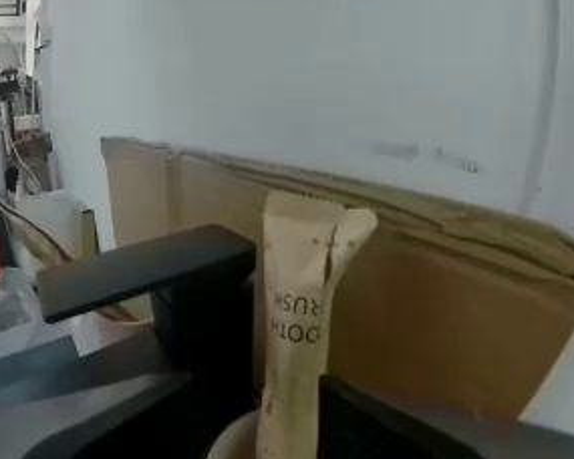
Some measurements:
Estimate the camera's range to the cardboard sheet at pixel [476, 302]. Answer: It's roughly 12.0cm from the lens.
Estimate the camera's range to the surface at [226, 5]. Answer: It's roughly 23.5cm from the lens.
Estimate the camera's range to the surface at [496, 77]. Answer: It's roughly 12.5cm from the lens.
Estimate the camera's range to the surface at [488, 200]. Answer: It's roughly 14.2cm from the lens.
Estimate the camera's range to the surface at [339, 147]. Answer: It's roughly 19.6cm from the lens.
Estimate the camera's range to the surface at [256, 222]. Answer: It's roughly 21.3cm from the lens.
